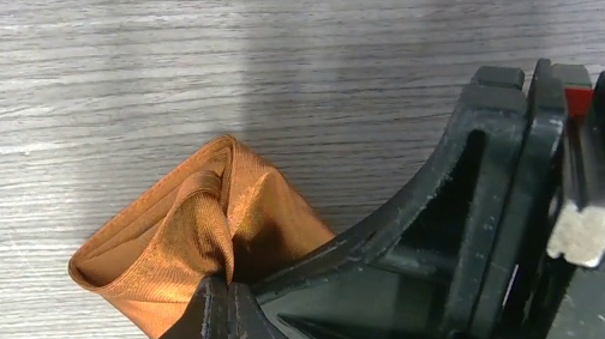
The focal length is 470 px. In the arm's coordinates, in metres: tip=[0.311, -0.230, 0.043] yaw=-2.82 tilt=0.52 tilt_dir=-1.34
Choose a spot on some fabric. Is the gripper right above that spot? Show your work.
Fabric: pixel (226, 215)
Spot straight below the gripper: (222, 255)
Error right in the picture ≈ 0.000 m
Error up in the picture ≈ 0.025 m
Picture right, in the arm's axes = (cos(yaw), sin(yaw)) = (cos(-2.82), sin(-2.82)) = (-0.949, -0.316)
Picture up, in the arm's axes = (-sin(yaw), cos(yaw)) = (0.316, -0.949)
Move = error right · picture right + error up · picture up = 0.000 · (-0.949, -0.316) + 0.025 · (0.316, -0.949) = (0.008, -0.024) m
Target = tip + move = (0.311, -0.230) + (0.008, -0.024) = (0.319, -0.254) m
Distance to move = √(0.008² + (-0.024)²) = 0.025 m
Lined up (within 0.02 m)? 0.025 ≥ 0.02, so no
